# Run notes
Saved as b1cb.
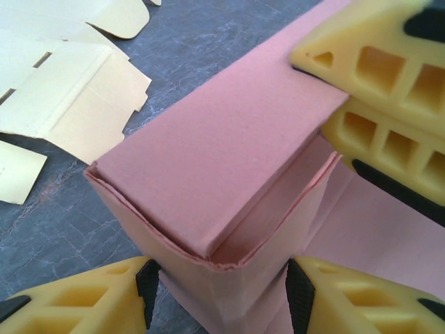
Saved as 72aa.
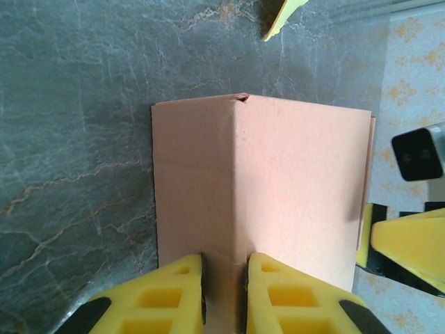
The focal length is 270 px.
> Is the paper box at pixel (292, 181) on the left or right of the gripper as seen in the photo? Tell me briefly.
Right for the paper box at pixel (292, 181).
